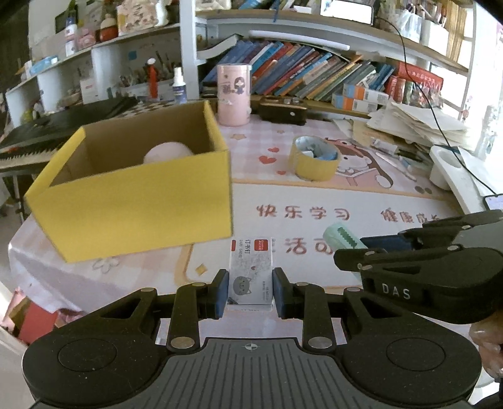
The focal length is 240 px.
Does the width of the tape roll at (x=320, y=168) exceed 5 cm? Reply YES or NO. YES
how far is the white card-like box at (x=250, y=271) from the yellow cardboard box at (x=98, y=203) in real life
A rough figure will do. 17 cm
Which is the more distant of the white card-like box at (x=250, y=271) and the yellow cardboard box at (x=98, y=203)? The yellow cardboard box
